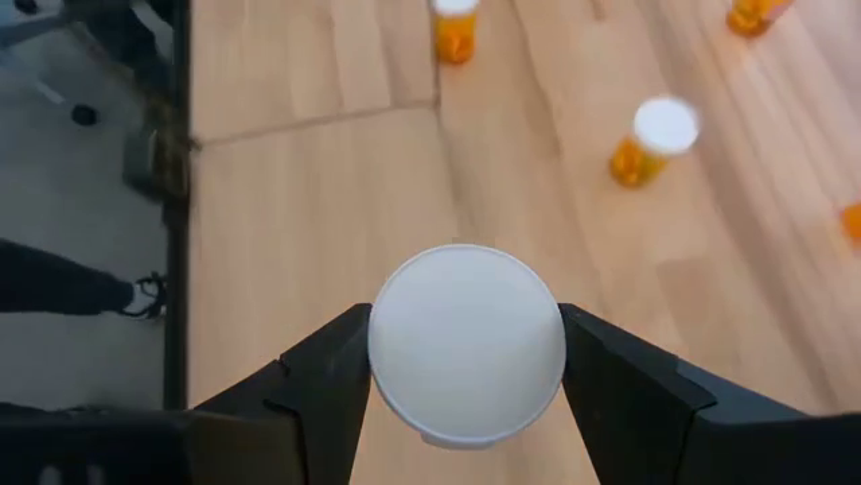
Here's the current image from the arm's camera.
Q: Please work out how wide the white cap near <464, 328> is. In mm, please.
A: For the white cap near <464, 328>, the width is 42 millimetres.
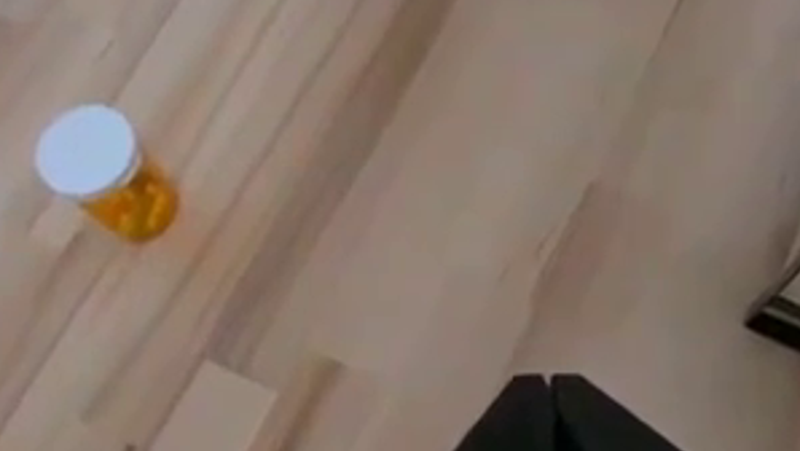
Q: Please work out how wide the bottle near <97, 167> is. In mm, please.
A: For the bottle near <97, 167>, the width is 35 millimetres.
